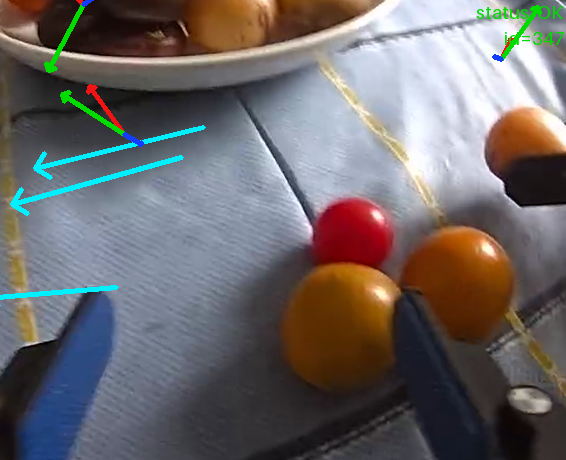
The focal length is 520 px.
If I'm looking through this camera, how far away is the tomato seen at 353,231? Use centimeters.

I'd say 16.5 cm.

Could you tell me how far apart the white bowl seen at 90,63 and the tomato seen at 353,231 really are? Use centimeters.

Roughly 11.7 cm.

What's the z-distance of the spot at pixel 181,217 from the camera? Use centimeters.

Roughly 18.8 cm from the viewpoint.

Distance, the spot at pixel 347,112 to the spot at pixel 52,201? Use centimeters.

I'd say 13.3 cm.

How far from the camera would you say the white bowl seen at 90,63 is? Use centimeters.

Depth: 18.3 cm.

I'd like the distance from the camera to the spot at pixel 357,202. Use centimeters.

Approximately 17.1 cm.

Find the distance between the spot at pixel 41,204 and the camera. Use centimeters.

I'd say 18.4 cm.

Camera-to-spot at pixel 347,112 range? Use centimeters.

Roughly 23.2 cm.

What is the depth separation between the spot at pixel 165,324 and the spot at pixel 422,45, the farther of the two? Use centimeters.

The spot at pixel 422,45 is farther by 11.0 cm.

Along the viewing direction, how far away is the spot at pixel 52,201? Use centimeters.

Approximately 18.5 cm.

